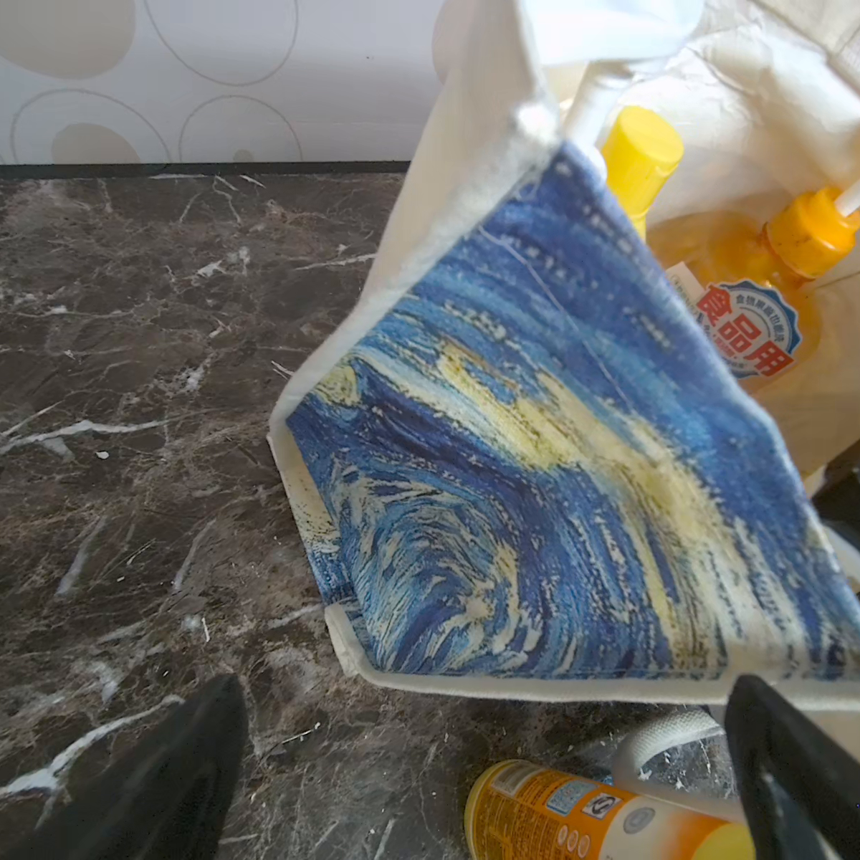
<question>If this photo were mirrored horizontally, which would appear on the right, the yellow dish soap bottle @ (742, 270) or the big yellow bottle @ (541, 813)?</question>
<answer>The big yellow bottle</answer>
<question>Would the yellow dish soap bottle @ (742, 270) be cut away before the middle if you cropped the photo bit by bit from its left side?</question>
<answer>No</answer>
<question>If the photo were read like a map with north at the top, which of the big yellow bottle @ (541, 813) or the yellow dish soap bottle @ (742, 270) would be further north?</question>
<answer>The yellow dish soap bottle</answer>
